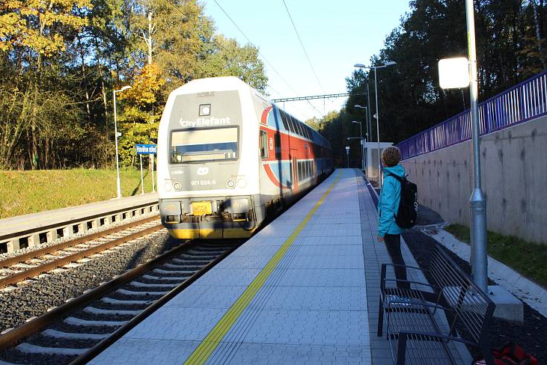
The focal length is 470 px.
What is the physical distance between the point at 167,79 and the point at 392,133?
1225 inches

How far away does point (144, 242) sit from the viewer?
1107 cm

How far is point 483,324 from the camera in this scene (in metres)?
2.81

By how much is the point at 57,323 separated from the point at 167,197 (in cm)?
472

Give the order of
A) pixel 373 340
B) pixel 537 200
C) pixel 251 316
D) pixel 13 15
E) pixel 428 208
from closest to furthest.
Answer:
pixel 373 340, pixel 251 316, pixel 537 200, pixel 428 208, pixel 13 15

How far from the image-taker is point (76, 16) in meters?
25.0

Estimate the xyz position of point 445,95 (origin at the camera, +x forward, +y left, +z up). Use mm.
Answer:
(41576, -15185, 7692)

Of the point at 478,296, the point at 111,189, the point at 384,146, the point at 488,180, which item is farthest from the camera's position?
the point at 384,146

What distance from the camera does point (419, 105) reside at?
49607 mm

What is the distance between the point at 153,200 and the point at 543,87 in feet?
55.4

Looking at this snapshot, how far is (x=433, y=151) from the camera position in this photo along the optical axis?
15.9 metres

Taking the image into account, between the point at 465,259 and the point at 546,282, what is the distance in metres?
2.49

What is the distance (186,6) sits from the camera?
127 ft

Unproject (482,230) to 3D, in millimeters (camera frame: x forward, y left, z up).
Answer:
(5076, -2249, -520)

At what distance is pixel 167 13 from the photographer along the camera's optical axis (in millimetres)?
36962

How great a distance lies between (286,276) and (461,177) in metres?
6.99

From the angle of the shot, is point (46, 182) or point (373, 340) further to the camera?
point (46, 182)

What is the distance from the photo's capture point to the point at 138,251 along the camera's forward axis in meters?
10.0

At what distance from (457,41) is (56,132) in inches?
1097

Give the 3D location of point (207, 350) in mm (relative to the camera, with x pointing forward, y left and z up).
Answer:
(4148, 580, -1480)

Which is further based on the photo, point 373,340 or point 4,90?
point 4,90

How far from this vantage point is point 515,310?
4904mm

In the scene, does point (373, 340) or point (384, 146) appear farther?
point (384, 146)
